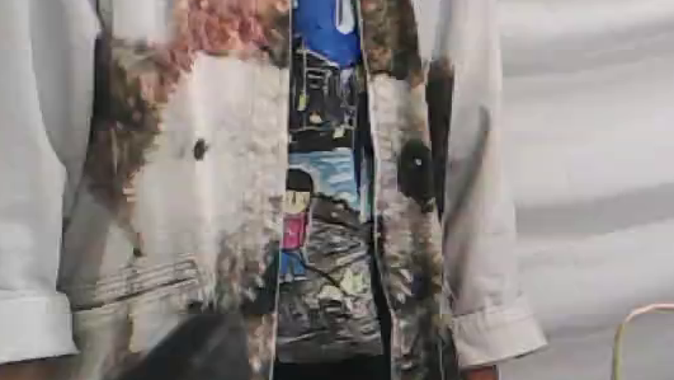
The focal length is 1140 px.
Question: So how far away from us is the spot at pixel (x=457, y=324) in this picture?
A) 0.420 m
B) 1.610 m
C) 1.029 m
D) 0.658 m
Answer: C) 1.029 m

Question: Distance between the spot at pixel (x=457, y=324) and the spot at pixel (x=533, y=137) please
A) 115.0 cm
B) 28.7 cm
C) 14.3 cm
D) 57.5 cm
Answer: B) 28.7 cm

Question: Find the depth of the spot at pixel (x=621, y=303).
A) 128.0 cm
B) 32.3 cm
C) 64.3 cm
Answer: A) 128.0 cm

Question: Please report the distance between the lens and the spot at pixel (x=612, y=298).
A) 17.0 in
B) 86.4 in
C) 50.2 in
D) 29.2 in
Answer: C) 50.2 in

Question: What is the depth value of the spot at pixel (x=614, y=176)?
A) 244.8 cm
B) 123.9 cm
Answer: B) 123.9 cm

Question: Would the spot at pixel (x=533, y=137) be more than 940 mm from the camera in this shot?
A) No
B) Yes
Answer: B) Yes

